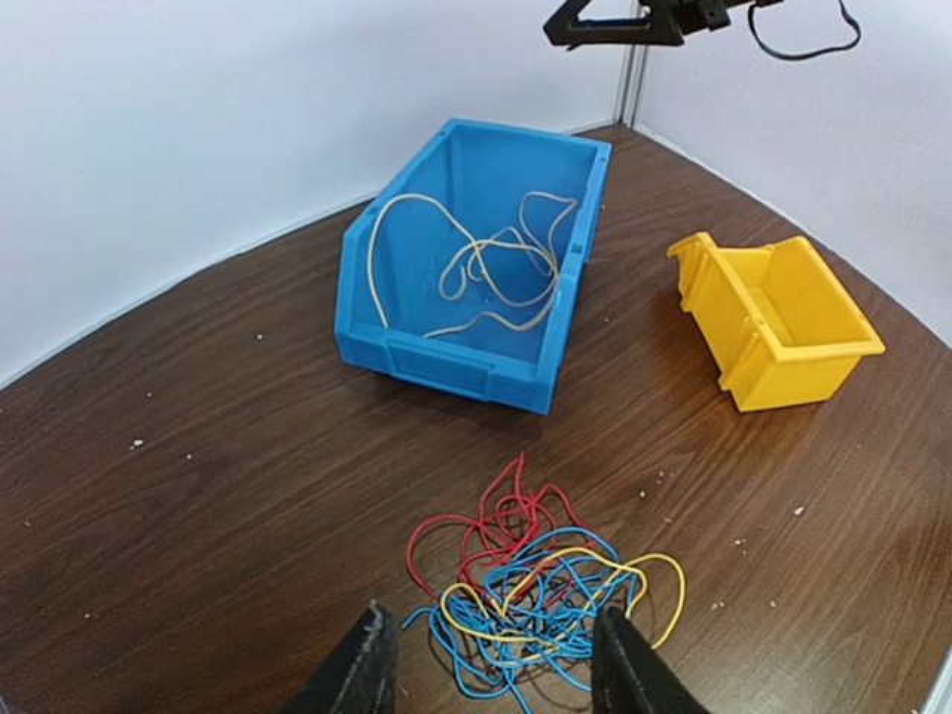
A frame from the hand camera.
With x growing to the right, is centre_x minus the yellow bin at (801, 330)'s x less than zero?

yes

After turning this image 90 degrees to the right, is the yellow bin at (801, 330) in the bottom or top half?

bottom

